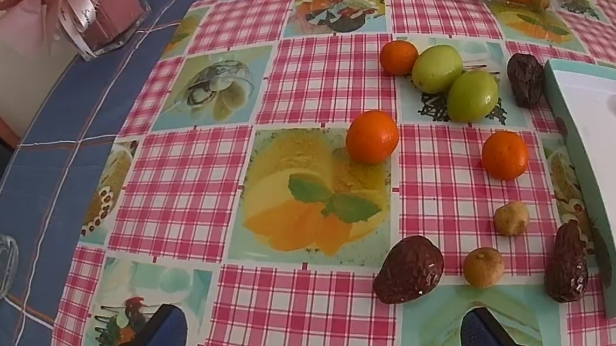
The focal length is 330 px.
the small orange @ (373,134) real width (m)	0.035
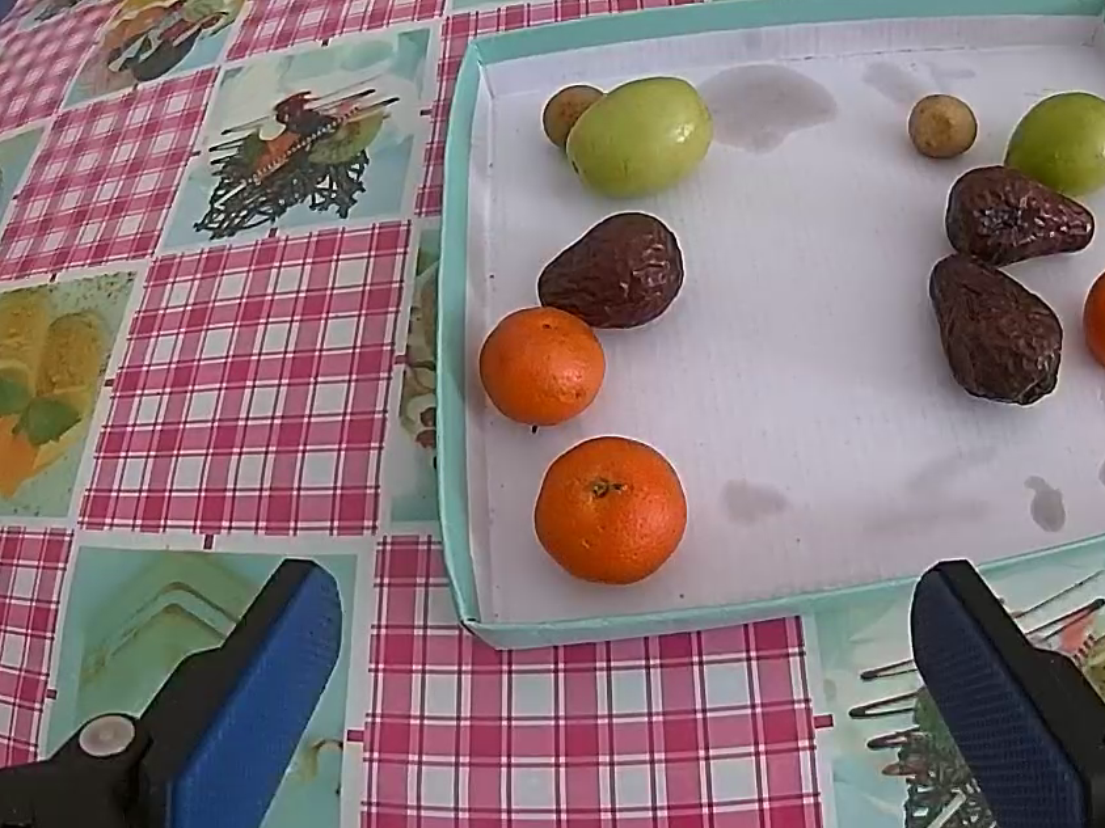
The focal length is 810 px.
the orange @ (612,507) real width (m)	0.038
